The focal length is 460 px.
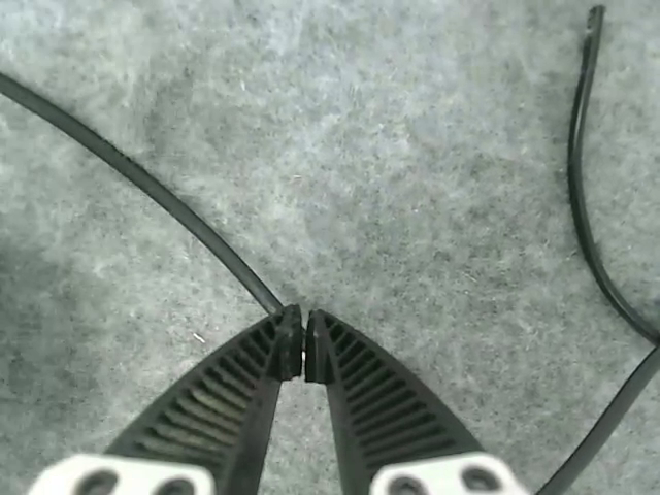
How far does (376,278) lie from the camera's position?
152 mm

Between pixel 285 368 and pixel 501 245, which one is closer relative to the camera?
pixel 285 368

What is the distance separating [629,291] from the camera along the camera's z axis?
0.509ft

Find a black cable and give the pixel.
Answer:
(155, 191)

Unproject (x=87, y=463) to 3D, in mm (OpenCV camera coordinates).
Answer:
(-40, 34, 74)

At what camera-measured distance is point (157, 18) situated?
0.14m

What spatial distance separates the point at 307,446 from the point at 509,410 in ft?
0.23

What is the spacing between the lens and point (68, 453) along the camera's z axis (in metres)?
0.15

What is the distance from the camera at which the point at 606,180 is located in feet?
0.50

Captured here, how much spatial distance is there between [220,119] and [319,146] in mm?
32

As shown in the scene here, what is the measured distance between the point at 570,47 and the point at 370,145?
0.07m

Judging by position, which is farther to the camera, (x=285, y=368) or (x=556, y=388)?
(x=556, y=388)

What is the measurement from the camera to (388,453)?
0.272 ft

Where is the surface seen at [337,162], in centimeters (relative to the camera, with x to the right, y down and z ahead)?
(-0.1, -2.7, 14.7)

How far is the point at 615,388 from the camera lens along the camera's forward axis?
15.8cm

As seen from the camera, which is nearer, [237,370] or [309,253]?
[237,370]

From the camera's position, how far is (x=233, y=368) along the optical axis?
103 millimetres

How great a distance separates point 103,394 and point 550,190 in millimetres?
159
